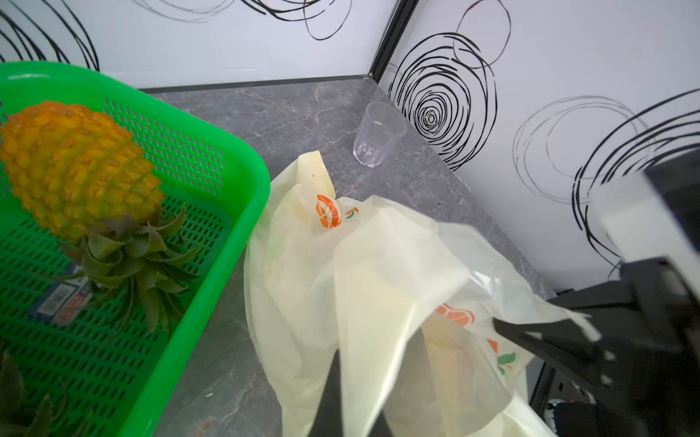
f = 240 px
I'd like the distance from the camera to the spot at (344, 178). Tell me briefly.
463 millimeters, roughly.

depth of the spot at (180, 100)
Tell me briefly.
Approximately 402 millimeters.

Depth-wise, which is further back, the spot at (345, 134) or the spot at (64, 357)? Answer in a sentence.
It's the spot at (345, 134).

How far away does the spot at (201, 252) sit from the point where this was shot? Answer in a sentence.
The spot at (201, 252) sits about 298 millimeters away.

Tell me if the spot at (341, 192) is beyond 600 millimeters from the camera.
nope

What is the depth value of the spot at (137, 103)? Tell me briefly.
Close to 261 millimeters.

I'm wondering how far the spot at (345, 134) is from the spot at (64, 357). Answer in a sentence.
I get 488 millimeters.

